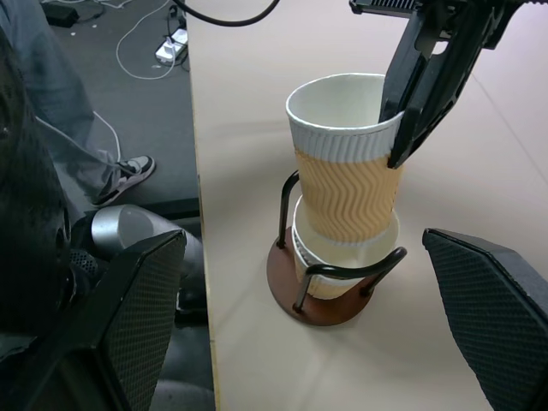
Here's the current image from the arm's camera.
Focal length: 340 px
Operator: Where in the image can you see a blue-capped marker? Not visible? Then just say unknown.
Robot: unknown
